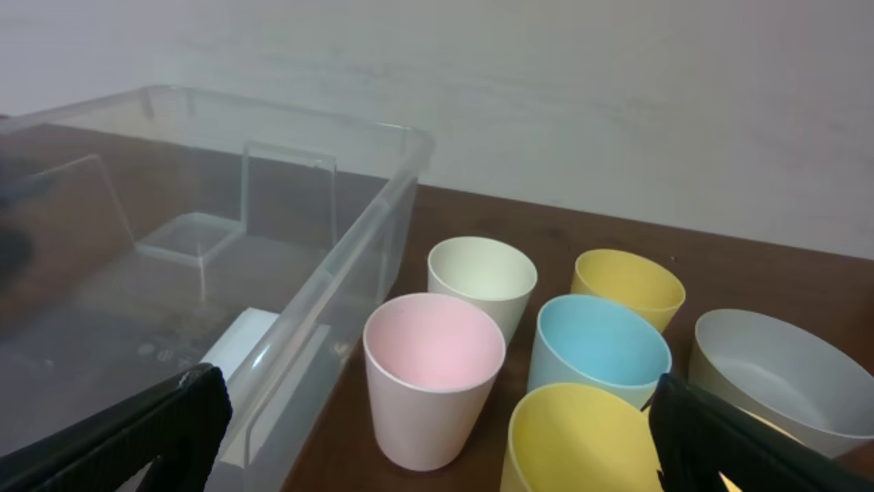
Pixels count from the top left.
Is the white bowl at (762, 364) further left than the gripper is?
no
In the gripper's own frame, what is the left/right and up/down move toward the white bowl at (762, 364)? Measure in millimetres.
274 millimetres to the right, 172 millimetres down
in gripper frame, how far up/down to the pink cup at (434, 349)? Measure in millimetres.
108 millimetres down
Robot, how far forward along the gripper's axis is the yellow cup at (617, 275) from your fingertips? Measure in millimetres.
roughly 239 millimetres
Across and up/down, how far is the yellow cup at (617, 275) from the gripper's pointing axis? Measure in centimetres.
14.5 centimetres to the right, 9.7 centimetres down
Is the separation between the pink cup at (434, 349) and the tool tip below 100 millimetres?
no
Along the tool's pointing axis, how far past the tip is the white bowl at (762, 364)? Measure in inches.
roughly 8.7 inches
